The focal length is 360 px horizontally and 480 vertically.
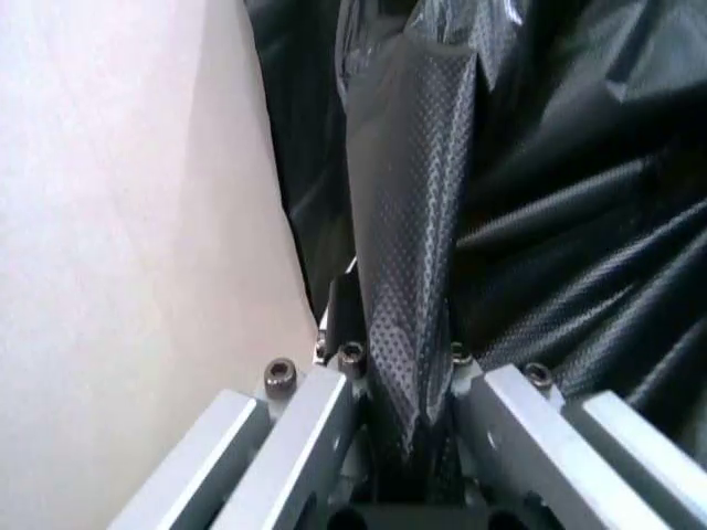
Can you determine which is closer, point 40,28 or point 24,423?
point 40,28

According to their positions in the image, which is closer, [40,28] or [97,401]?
[40,28]

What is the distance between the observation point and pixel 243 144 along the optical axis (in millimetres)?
335

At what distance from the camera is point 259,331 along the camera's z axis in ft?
1.346

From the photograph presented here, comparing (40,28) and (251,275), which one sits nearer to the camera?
(40,28)

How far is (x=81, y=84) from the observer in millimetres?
271

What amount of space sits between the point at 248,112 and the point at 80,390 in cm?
26.5

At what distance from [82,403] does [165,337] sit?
0.093 m

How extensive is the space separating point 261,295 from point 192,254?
7.9cm

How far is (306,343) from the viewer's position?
444 mm

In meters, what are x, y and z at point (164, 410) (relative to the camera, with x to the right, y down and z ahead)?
(-0.211, 0.120, 0.397)

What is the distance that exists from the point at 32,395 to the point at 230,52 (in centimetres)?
30.3

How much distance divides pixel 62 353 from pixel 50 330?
21 mm

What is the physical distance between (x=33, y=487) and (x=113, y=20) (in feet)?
1.177

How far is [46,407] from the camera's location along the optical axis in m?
0.341

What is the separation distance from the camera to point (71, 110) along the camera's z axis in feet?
0.898

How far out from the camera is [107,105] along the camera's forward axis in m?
0.282

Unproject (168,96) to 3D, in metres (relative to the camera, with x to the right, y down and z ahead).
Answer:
(-0.154, -0.107, 0.297)

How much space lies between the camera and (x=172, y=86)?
0.972 ft

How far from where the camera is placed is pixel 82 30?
0.262 metres

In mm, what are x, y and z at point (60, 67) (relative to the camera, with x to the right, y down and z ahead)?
(-218, -112, 263)
